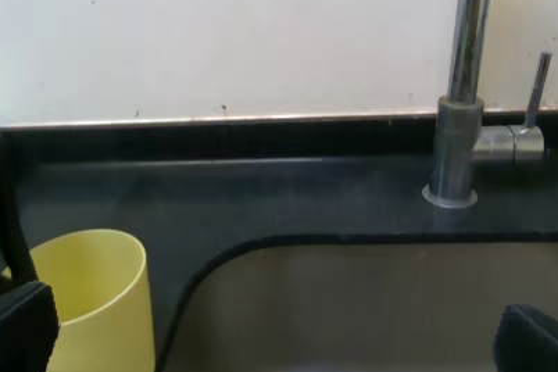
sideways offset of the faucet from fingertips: 6 inches to the right
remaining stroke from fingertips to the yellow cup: 5 inches
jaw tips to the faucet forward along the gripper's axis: 11 inches
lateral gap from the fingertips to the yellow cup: 4 inches to the left
